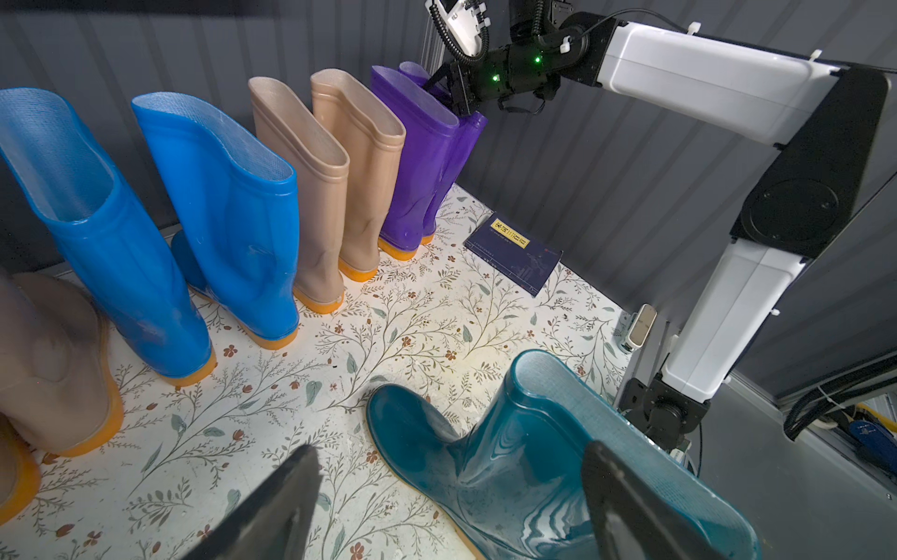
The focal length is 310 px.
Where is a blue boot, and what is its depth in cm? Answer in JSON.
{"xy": [228, 179], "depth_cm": 28.1}
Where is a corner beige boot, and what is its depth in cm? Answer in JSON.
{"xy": [291, 133], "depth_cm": 31.0}
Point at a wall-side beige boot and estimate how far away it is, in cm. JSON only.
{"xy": [79, 424], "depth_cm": 30.0}
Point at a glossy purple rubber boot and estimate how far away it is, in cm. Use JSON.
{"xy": [431, 123], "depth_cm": 41.6}
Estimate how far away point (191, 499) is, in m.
0.33
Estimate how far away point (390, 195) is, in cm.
43.0
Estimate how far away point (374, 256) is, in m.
0.52
